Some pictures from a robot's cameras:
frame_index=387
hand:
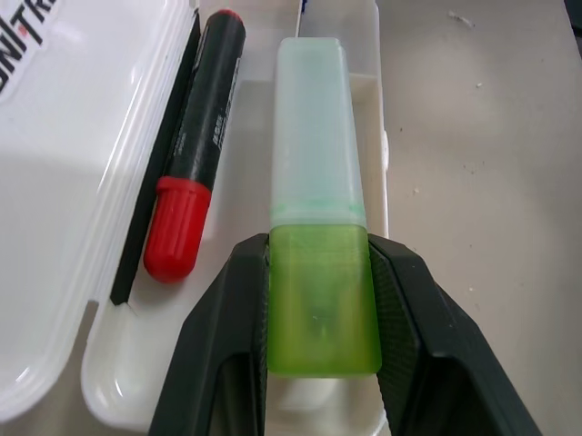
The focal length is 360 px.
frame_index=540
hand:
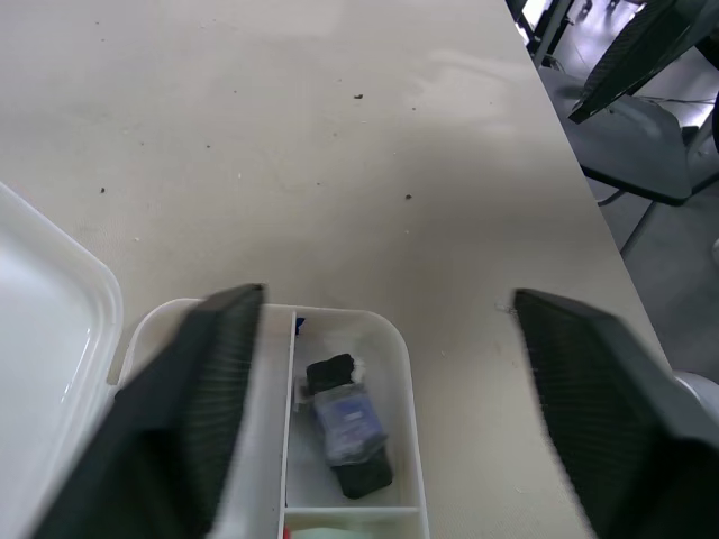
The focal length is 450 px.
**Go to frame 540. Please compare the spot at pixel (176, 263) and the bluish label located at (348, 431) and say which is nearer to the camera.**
bluish label located at (348, 431)

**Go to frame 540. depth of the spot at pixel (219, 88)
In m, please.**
0.218

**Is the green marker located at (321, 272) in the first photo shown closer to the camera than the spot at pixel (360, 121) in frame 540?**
Yes

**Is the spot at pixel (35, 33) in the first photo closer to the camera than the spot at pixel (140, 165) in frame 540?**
Yes

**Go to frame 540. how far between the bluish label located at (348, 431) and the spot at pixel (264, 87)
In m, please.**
0.180

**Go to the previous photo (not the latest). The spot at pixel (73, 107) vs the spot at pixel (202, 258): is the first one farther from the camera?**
No

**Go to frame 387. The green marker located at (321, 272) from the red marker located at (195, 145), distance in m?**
0.067

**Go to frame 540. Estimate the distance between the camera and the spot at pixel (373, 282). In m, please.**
0.166

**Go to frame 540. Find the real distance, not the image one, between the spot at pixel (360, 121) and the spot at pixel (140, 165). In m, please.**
0.105

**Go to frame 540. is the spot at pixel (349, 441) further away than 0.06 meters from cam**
Yes

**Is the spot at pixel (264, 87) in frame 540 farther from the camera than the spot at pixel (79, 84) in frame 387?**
Yes

